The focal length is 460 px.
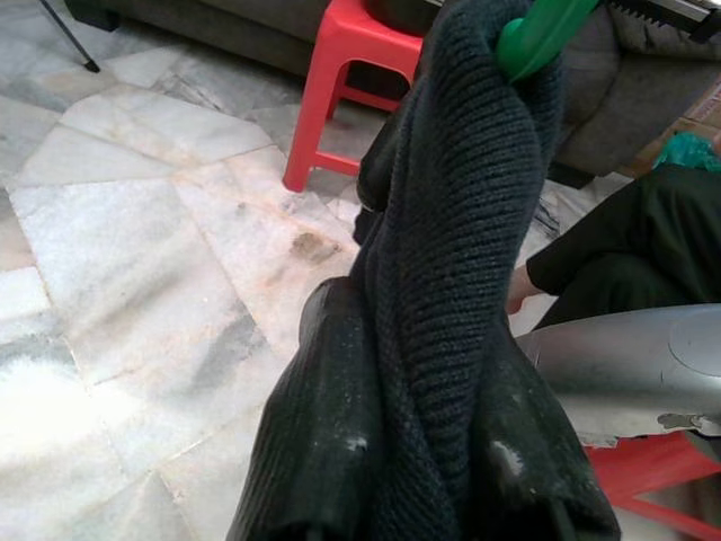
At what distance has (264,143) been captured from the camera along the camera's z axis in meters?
1.253

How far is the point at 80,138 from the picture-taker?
3.657ft

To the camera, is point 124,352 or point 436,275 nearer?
point 436,275

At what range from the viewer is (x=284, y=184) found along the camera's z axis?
117.7cm

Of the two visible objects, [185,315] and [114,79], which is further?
[114,79]

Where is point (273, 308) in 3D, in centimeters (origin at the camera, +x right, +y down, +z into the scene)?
(-19.7, 8.6, 96.6)

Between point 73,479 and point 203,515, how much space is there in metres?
0.210

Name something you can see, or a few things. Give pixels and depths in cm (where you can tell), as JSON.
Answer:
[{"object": "green hanger", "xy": [541, 34]}, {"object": "knit cloth", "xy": [451, 281], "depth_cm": 5.9}]

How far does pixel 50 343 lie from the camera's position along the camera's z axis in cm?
82.1

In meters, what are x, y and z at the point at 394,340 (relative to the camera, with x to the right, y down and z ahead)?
(0.004, 0.010, 0.062)

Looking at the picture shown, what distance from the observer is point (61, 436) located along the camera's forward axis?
74.1cm

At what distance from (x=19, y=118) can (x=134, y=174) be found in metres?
0.325

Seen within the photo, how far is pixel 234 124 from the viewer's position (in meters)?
1.271

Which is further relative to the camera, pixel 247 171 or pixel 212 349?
pixel 247 171

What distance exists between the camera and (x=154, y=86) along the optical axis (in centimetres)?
128.7

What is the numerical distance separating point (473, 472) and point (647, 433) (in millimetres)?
360

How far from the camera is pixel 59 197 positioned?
100.0 centimetres

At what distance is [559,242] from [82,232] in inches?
37.24
